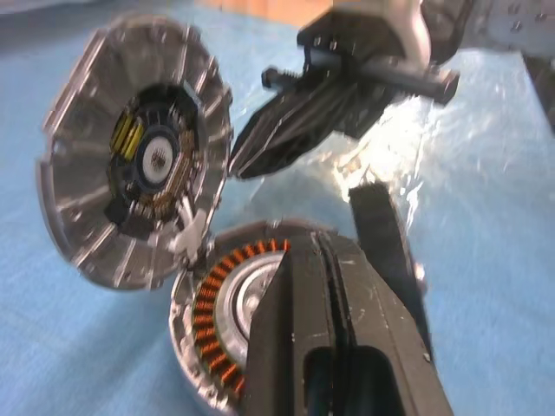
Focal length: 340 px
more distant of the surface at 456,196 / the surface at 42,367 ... surface at 456,196
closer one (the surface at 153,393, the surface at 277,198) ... surface at 153,393
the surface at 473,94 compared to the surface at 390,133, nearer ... surface at 390,133
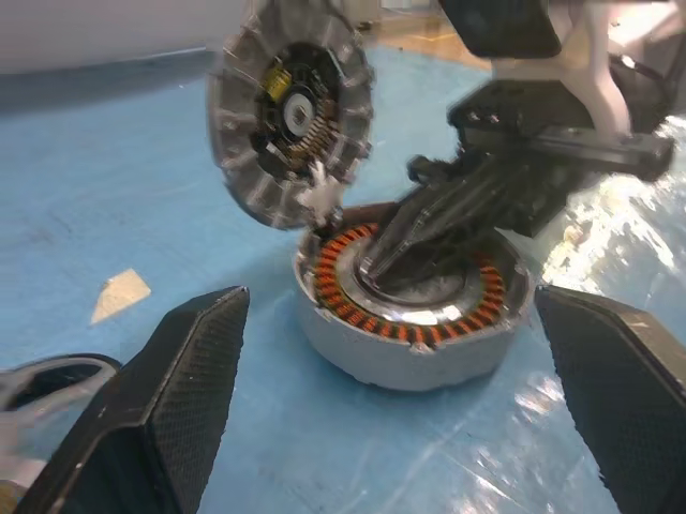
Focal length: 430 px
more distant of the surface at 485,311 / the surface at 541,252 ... surface at 541,252
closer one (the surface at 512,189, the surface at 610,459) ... surface at 610,459
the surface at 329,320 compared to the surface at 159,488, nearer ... surface at 159,488
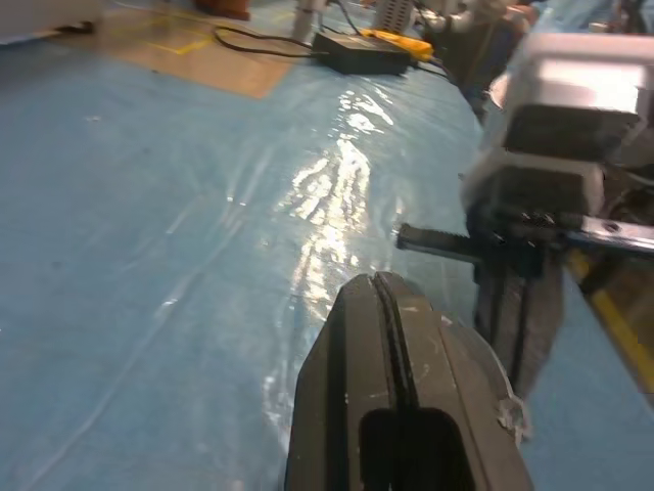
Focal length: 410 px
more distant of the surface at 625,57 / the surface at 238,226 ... surface at 238,226
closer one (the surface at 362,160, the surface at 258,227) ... surface at 258,227
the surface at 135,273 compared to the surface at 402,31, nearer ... surface at 135,273
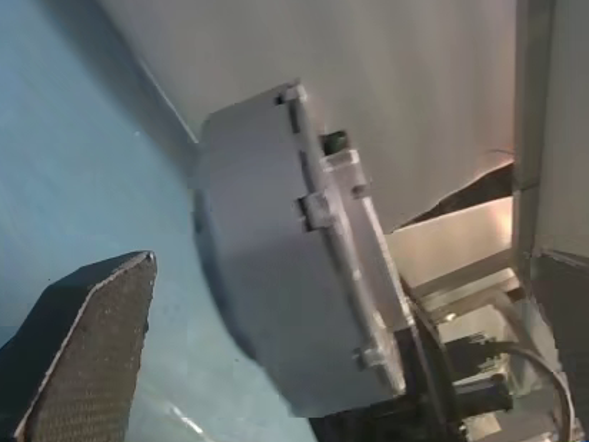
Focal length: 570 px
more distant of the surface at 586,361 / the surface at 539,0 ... surface at 539,0
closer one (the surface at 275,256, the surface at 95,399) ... surface at 95,399
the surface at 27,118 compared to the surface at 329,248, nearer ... surface at 329,248
